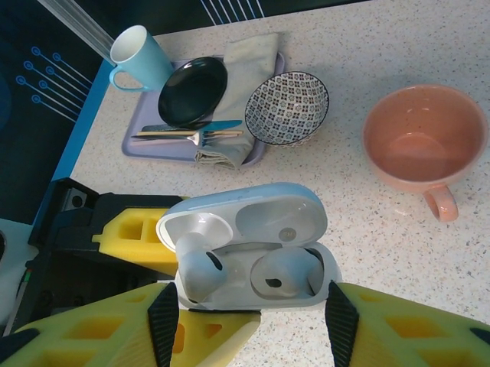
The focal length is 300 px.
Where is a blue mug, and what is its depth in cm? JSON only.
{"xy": [138, 58], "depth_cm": 52.7}
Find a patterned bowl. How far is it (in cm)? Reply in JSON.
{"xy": [287, 107], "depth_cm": 46.0}
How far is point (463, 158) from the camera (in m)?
0.32
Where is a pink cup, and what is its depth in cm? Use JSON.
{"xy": [421, 141], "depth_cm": 37.3}
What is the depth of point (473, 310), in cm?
30.3
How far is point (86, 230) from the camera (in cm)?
13.6
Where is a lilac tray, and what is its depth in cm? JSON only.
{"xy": [170, 151], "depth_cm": 54.5}
